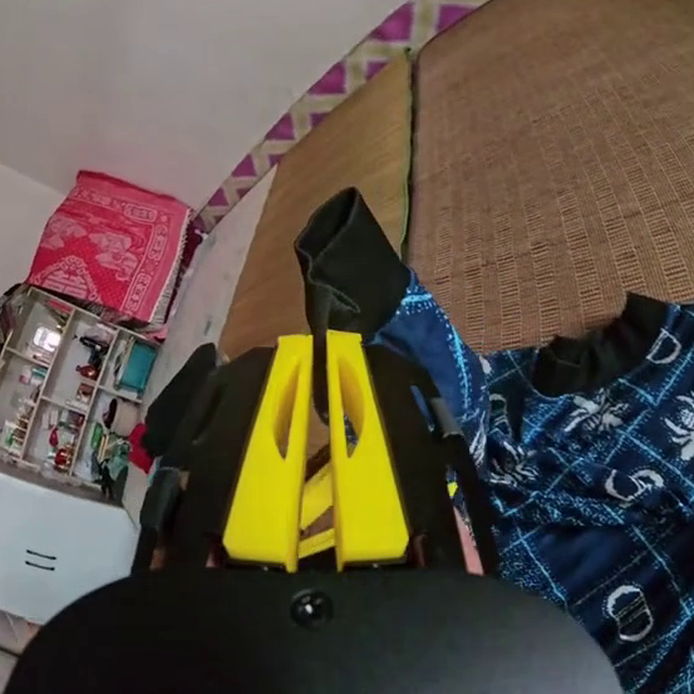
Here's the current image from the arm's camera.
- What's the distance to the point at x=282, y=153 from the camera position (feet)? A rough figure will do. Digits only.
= 5
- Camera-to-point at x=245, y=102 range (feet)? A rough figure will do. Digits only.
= 4
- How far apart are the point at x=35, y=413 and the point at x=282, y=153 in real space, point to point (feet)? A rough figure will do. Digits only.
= 7
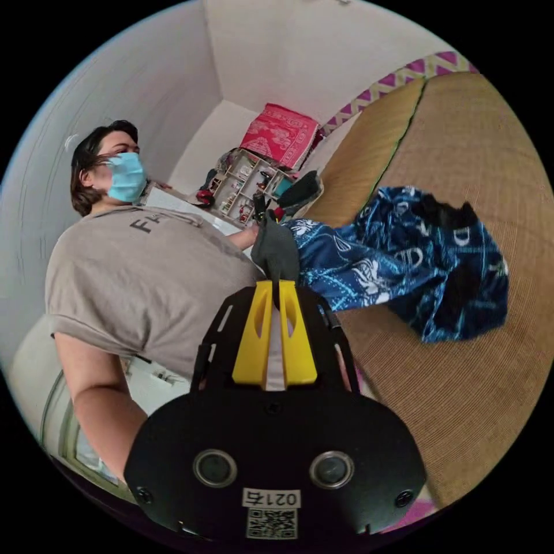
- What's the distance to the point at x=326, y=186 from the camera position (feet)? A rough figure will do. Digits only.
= 3
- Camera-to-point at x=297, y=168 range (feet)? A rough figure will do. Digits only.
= 6
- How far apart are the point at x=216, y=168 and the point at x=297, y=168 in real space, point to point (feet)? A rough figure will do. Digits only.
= 4
